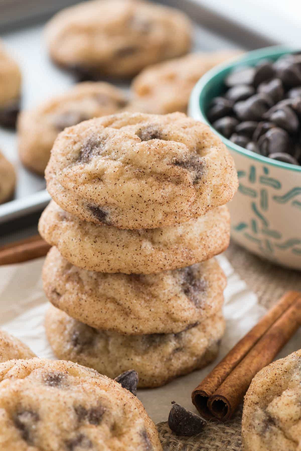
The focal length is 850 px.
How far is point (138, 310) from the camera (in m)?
0.310
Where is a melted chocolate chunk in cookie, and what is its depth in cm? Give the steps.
Location: (26, 424)
Edges: (25, 410), (29, 444)
Apparent size = √((29 − 25)² + (444 − 410)²) = 34 px
Real size ≈ 1.0 cm
Depth = focal length × real size / apparent size = 850 × 1.0 / 34 = 25.0 cm
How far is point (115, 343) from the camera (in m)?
0.326
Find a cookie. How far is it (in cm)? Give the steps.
Location: (140, 170)
Edges: (46, 170), (234, 170)
Apparent size = 234 − 46 = 188 px
Real size ≈ 6.4 cm
Depth = focal length × real size / apparent size = 850 × 6.4 / 188 = 28.9 cm
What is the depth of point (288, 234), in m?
0.371
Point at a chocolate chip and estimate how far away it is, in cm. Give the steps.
Location: (192, 284)
Edges: (186, 267), (199, 304)
Apparent size = √((199 − 186)² + (304 − 267)²) = 39 px
Real size ≈ 1.5 cm
Depth = focal length × real size / apparent size = 850 × 1.5 / 39 = 32.7 cm
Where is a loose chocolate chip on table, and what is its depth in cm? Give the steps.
Location: (184, 421)
Edges: (169, 412), (202, 430)
Apparent size = √((202 − 169)² + (430 − 412)²) = 38 px
Real size ≈ 1.3 cm
Depth = focal length × real size / apparent size = 850 × 1.3 / 38 = 29.1 cm
